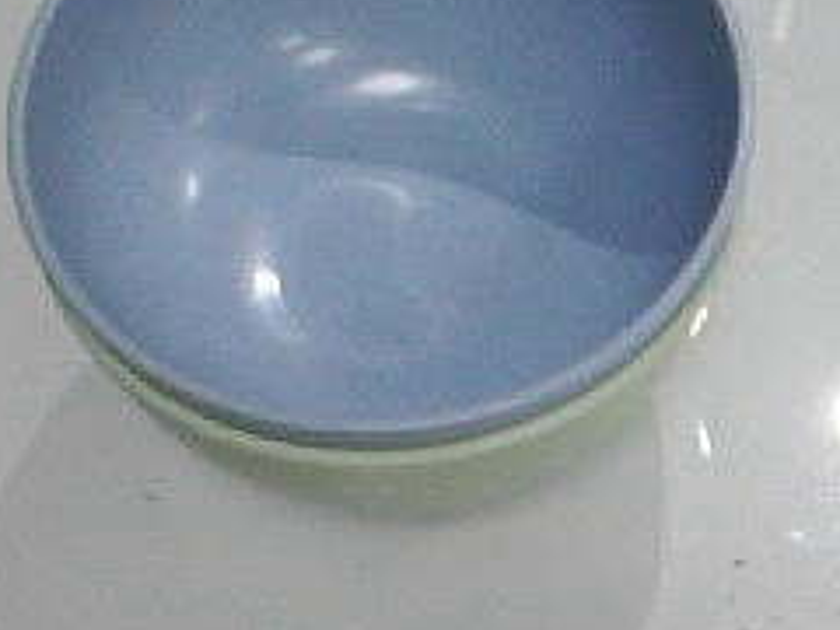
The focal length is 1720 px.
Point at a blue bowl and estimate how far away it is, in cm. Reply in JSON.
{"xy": [383, 99], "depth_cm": 36.8}
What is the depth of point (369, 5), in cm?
35.8
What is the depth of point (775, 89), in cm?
40.4
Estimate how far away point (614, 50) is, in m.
0.345
